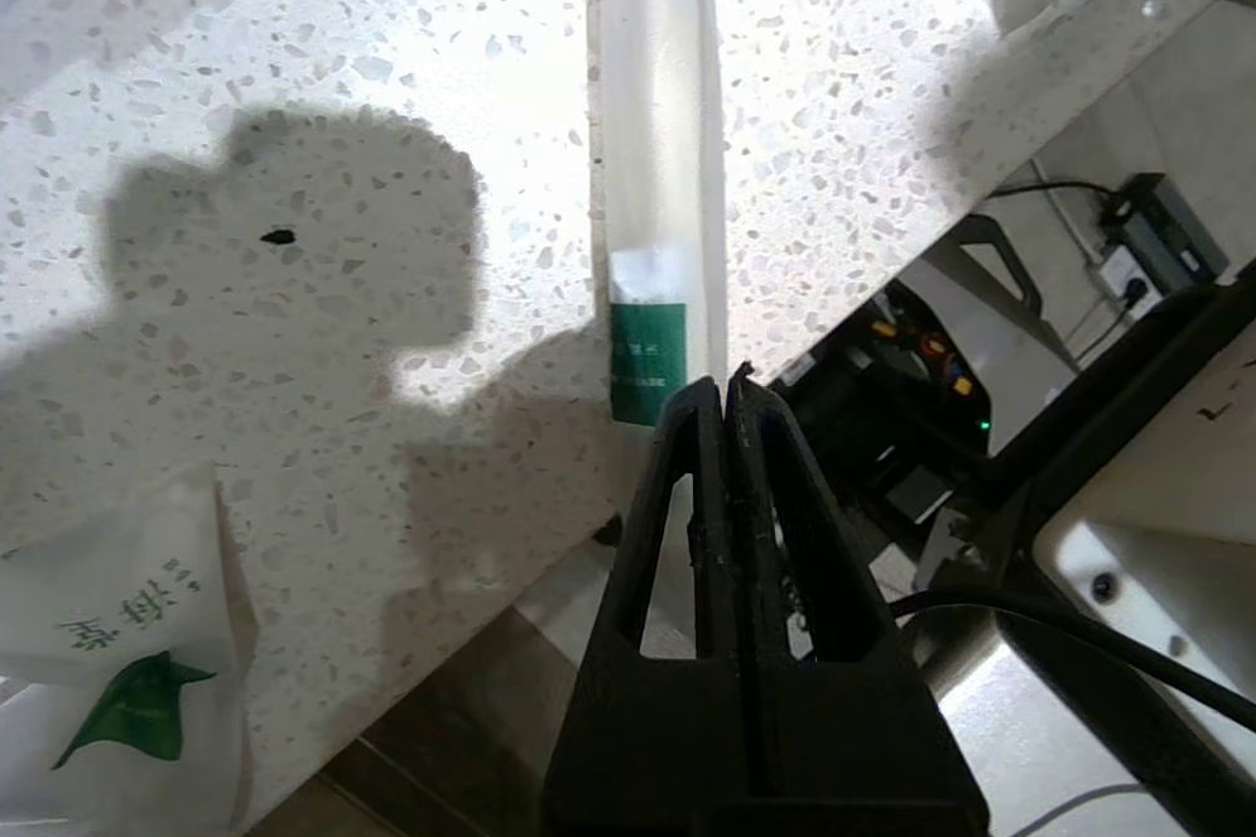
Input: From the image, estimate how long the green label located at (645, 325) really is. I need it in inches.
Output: My estimate is 1.1 in.
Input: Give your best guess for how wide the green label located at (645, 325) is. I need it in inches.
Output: Somewhere near 0.7 in.
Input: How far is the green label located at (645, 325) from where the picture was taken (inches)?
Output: Approximately 7.2 in.
